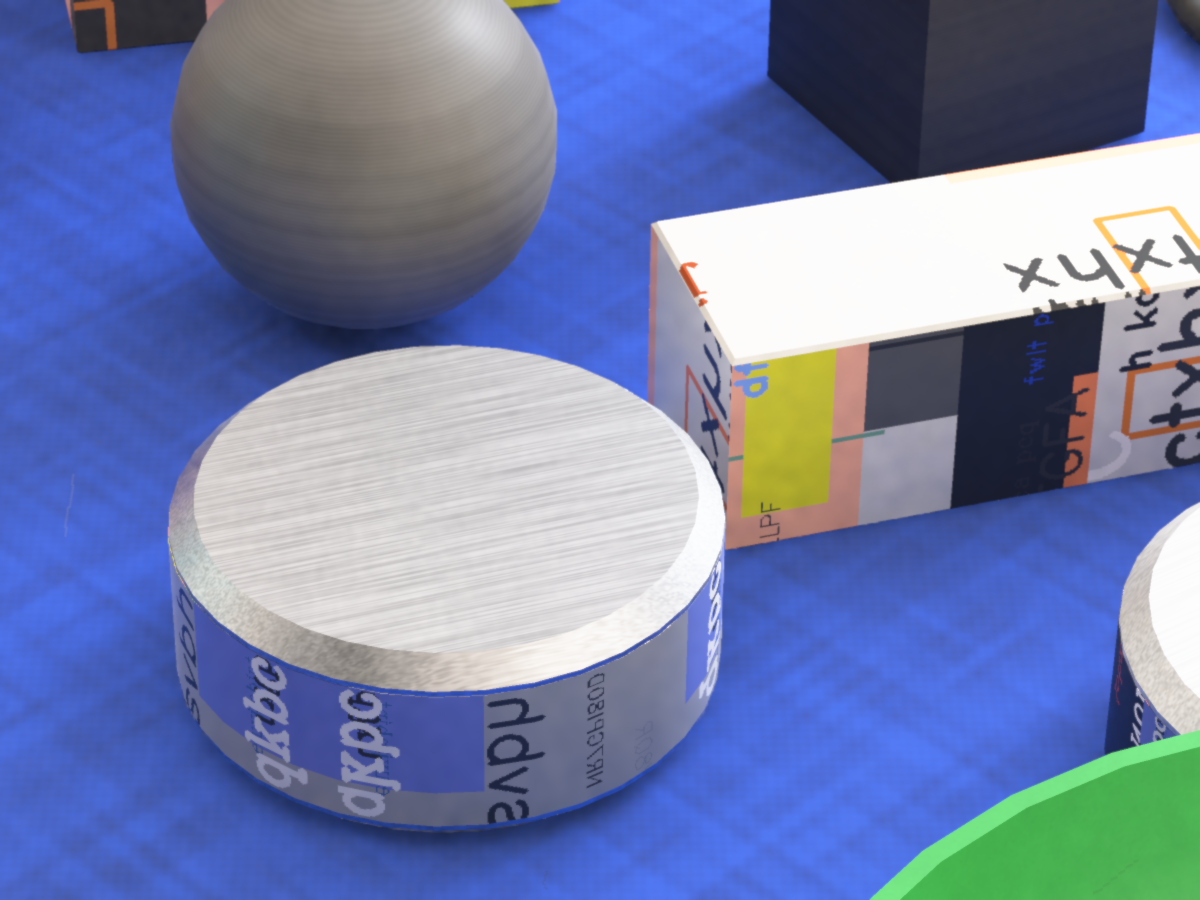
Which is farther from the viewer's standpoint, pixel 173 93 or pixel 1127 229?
pixel 173 93

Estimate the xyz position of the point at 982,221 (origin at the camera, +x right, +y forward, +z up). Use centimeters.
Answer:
(6.3, 68.1, 3.8)

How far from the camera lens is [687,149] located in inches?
30.27

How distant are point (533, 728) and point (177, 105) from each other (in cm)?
15.3

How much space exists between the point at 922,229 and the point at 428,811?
13.9 centimetres

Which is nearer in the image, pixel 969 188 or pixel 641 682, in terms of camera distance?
pixel 641 682

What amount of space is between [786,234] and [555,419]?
0.060 meters

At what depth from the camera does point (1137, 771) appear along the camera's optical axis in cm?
53.9

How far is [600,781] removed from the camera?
24.19 inches

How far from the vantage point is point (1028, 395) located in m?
0.671

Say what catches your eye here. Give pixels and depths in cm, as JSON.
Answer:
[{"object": "can", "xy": [447, 588], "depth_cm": 60.7}]

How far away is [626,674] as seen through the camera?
1.986ft

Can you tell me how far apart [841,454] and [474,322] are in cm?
8.7

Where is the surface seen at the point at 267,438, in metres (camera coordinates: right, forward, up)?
(-0.051, 0.636, 0.002)

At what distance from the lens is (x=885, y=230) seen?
2.226 ft

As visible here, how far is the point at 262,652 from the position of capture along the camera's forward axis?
602 mm

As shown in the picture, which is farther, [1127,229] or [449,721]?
[1127,229]

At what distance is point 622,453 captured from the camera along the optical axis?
0.634 meters
